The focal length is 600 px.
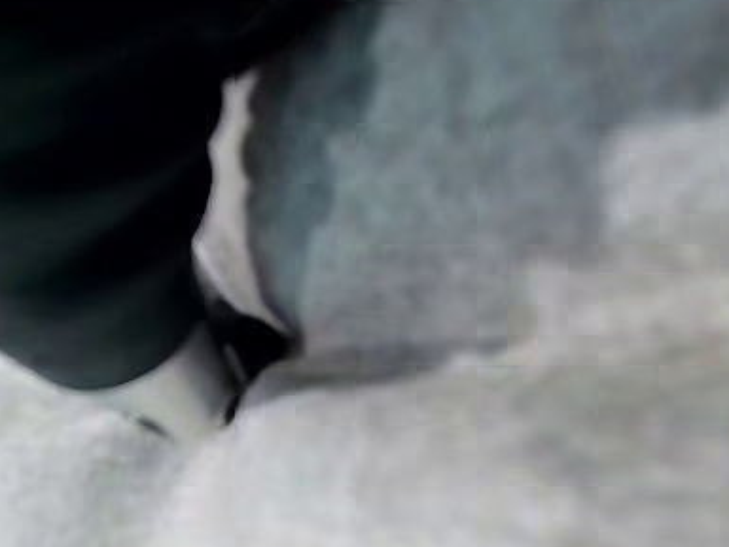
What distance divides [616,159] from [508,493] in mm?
40

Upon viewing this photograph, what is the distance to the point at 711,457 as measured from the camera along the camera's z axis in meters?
0.059

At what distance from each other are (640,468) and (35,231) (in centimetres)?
6.5

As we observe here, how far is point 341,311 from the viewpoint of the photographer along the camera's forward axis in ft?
0.268

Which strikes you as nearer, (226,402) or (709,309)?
(709,309)

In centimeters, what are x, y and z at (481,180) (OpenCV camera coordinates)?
(1.5, -1.2, 8.0)

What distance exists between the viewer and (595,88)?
0.072 m

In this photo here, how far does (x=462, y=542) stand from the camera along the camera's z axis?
0.068 metres

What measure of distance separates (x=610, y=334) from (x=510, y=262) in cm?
1.5

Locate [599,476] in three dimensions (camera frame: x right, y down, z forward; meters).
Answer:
(0.025, 0.021, 0.062)

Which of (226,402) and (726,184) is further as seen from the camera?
(226,402)

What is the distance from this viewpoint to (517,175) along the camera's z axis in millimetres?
78

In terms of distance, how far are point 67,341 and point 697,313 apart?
0.072 metres

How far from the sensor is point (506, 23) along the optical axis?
0.076 metres

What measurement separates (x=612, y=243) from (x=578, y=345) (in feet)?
0.042

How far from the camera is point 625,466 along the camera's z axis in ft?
0.203

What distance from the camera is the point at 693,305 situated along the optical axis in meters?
0.068

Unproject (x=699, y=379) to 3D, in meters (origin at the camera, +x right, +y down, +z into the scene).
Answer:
(0.035, 0.011, 0.064)

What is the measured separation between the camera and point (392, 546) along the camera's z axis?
0.241 ft
